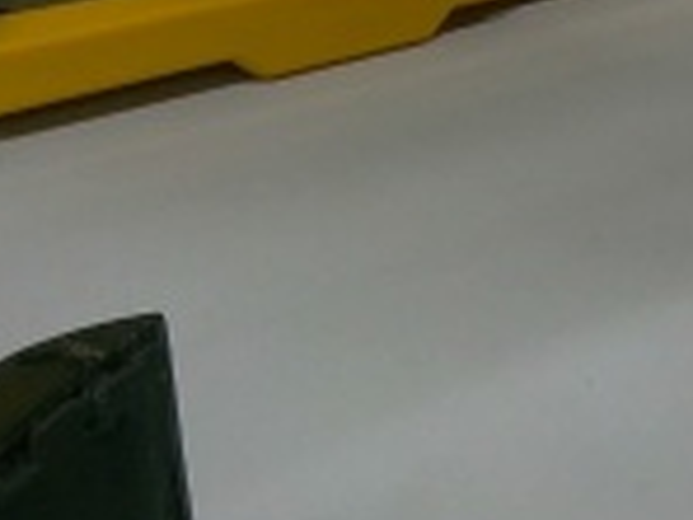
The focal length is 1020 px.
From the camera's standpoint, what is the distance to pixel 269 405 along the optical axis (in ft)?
0.633

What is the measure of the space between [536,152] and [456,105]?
2.9 centimetres

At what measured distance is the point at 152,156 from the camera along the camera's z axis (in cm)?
25.7

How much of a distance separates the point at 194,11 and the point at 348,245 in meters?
0.076

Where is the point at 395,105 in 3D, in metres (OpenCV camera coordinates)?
(0.014, -0.040, 0.271)

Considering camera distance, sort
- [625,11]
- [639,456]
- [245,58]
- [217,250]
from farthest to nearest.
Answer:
1. [625,11]
2. [245,58]
3. [217,250]
4. [639,456]

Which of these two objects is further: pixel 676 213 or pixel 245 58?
pixel 245 58

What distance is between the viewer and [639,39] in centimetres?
29.4

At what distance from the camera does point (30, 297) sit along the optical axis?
220mm

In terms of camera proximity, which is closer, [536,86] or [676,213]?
[676,213]

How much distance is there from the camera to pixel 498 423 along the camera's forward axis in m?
0.185

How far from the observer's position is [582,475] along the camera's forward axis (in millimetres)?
174

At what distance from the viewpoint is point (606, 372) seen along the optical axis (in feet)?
0.631

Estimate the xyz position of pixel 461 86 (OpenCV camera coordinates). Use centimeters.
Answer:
(3.2, -4.7, 27.7)

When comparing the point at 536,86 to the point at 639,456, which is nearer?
the point at 639,456

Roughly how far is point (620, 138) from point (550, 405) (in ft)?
0.314

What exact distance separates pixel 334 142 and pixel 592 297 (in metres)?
0.081

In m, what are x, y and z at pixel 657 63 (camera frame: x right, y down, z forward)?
(0.090, -0.057, 0.284)

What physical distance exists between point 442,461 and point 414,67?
0.452 ft

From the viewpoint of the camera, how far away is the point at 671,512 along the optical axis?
16.6 centimetres

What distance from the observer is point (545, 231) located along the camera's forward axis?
0.227 metres

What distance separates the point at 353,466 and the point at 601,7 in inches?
7.47

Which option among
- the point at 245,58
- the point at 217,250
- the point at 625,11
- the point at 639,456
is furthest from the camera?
the point at 625,11
